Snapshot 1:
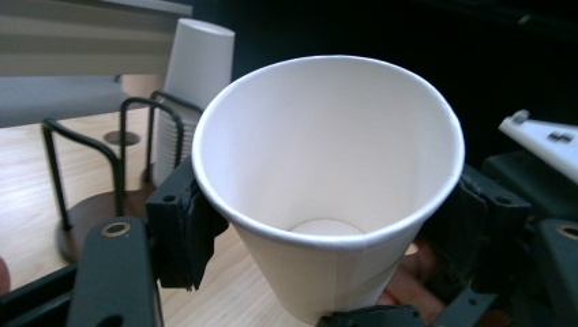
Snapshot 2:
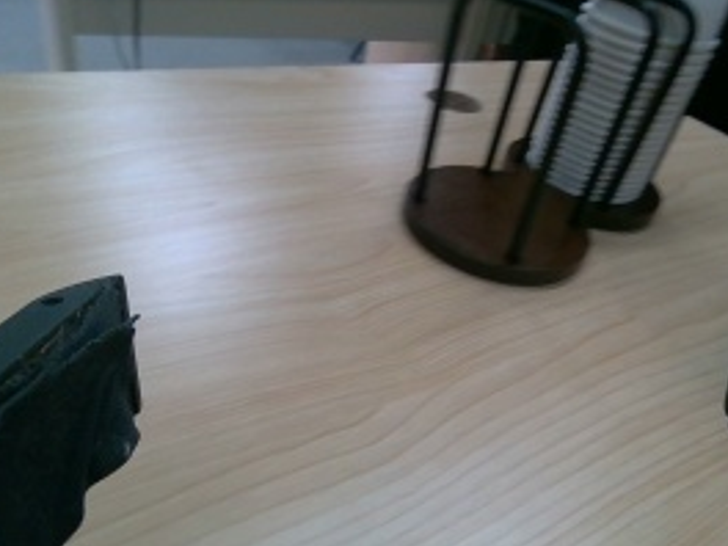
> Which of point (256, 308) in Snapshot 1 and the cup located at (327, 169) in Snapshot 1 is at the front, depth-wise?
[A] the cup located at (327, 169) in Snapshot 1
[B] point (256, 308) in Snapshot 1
[A]
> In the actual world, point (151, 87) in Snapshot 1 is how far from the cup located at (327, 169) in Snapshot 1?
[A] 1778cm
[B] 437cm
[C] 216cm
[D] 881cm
[C]
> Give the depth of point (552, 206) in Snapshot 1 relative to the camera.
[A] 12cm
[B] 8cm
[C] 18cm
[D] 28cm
[A]
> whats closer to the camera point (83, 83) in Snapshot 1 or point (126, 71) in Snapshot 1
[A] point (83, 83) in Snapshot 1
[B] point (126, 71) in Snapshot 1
[B]
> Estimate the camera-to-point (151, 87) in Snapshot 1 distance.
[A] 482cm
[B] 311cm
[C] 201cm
[C]
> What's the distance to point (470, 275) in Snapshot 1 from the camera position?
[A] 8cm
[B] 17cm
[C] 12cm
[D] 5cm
[A]
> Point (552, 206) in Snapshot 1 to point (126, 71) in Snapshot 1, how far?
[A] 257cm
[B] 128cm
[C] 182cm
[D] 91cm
[C]
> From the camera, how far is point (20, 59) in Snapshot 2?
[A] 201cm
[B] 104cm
[A]
